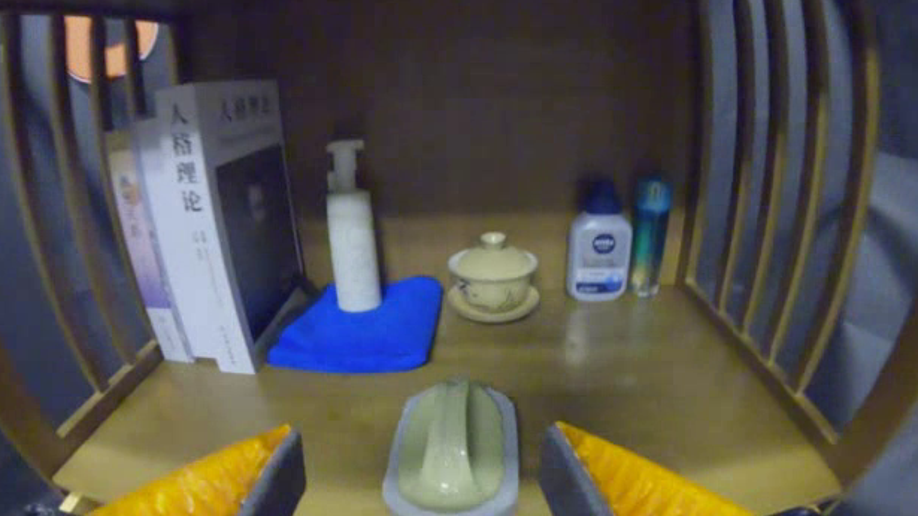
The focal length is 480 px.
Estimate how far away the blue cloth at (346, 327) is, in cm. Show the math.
Actual span: about 13.3 cm
Opposite edges: (282, 332), (437, 321)
Apparent span = sqrt((437 - 282)^2 + (332 - 321)^2) = 155 px
Distance from the camera = focal length * actual span / apparent span = 480 * 13.3 / 155 = 41.2 cm
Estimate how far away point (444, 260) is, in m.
0.492
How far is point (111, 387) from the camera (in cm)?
30.4
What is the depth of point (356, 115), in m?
0.433
